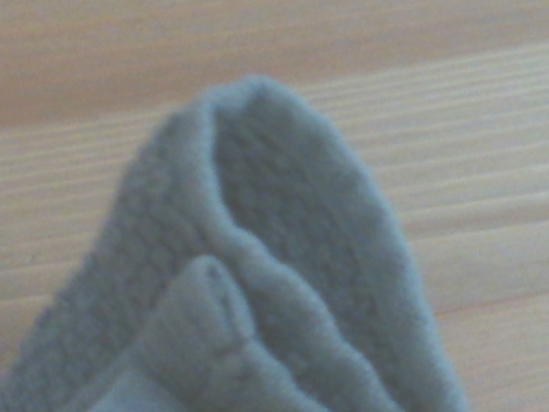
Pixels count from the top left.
Measured from the camera, the surface at (475,246) is 26 cm away.
The surface at (546,85) is at a depth of 27 cm.
The surface at (538,78) appears at a camera distance of 27 cm.
From where the picture was taken, the surface at (339,89) is about 27 cm away.
The estimated distance from the surface at (378,141) to the surface at (546,85) is 4 cm.
The distance between the camera and the surface at (102,111) comes out to 26 cm.
In this image, the depth of the surface at (378,141) is roughly 26 cm.
